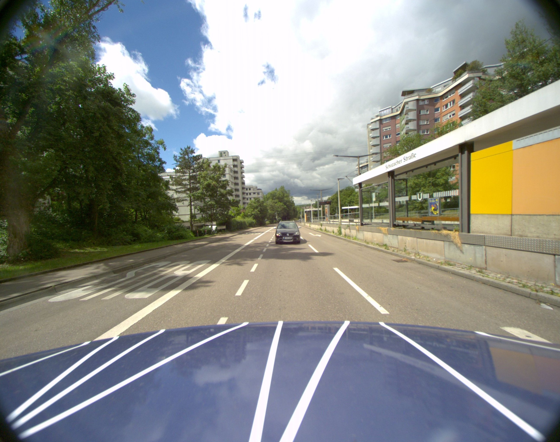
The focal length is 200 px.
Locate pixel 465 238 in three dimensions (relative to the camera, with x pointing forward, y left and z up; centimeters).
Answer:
(529, -495, -40)

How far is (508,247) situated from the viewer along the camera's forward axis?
166 inches

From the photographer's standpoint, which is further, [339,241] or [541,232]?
[339,241]

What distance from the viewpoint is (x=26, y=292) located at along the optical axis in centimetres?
480

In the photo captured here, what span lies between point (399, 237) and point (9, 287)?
41.3ft

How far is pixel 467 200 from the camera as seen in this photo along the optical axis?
16.9 ft

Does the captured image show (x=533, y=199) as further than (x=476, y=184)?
No

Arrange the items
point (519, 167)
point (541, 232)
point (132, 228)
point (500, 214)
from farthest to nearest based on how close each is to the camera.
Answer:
point (132, 228) → point (500, 214) → point (519, 167) → point (541, 232)

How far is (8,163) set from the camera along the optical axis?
7.51 m

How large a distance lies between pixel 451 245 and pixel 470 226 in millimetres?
759

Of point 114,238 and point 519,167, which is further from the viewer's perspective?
point 114,238

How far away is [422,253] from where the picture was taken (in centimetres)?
687

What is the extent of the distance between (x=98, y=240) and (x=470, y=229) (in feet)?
64.3

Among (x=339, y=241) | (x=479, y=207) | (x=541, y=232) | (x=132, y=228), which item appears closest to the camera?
(x=541, y=232)

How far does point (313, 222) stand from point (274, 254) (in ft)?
93.5

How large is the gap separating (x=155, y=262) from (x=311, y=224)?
30386 mm

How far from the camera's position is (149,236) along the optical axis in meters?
18.0

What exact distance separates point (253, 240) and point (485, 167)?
14650mm

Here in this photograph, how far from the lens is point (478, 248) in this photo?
4776 mm

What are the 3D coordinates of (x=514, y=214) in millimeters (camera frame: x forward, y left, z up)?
(4120, -4895, 187)

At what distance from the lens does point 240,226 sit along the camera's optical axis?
3397 centimetres

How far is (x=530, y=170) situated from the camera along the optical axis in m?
3.83

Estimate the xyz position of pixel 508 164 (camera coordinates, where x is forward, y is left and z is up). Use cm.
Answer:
(417, -482, 124)
